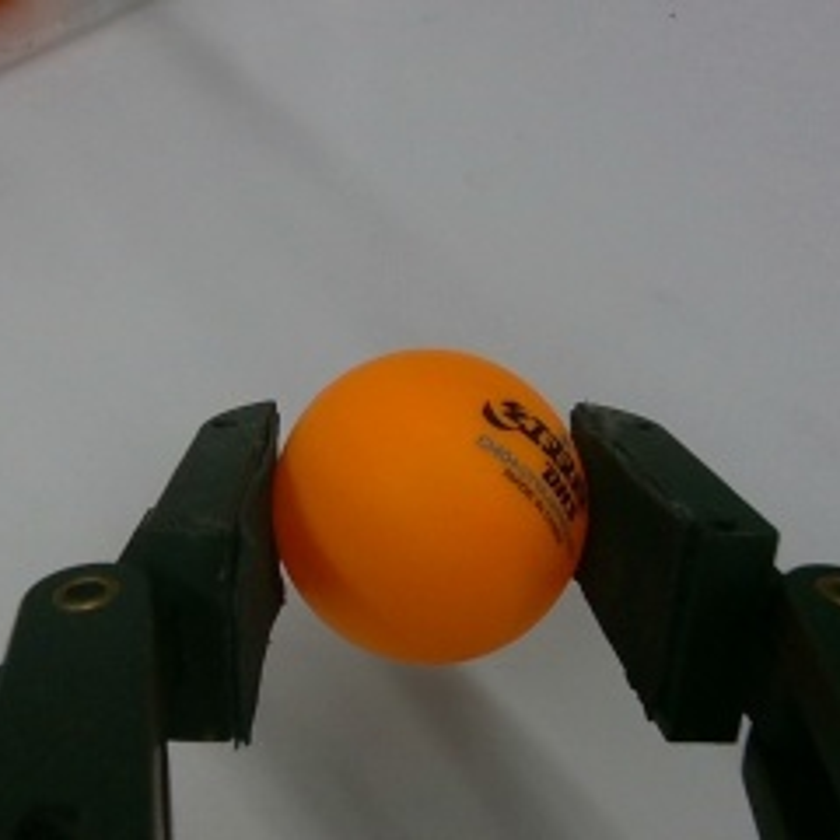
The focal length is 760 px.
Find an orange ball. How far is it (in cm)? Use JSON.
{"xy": [428, 495], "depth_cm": 7.1}
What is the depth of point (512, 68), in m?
0.21
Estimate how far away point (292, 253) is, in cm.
18.3
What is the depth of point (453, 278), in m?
0.18
